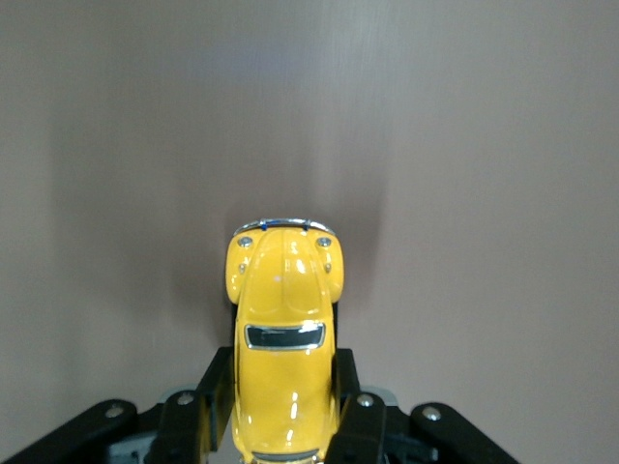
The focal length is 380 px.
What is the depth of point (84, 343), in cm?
15.8
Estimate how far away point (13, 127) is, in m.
0.144
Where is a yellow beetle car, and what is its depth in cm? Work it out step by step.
Position in the image: (284, 263)
Edge pixels: (235, 341), (335, 341)
Span in the image = 335 - 235 = 100 px
True span ≈ 3.6 cm
Distance from the camera = focal length × true span / span in the image = 380 × 3.6 / 100 = 13.7 cm
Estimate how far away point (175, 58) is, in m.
0.147
